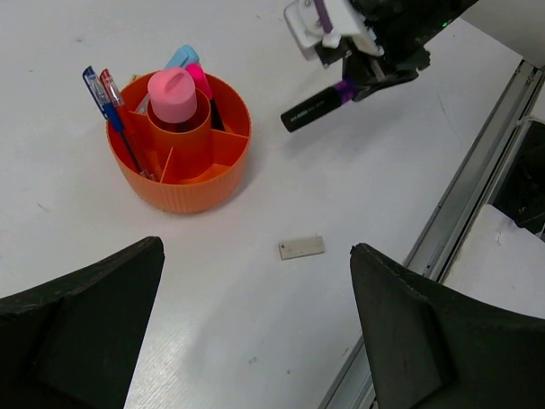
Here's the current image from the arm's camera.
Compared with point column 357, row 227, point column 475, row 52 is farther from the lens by 17.9 cm.
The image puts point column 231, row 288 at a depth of 39.9 cm.
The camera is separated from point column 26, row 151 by 42.8 cm.
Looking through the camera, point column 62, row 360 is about 7.8 cm away.
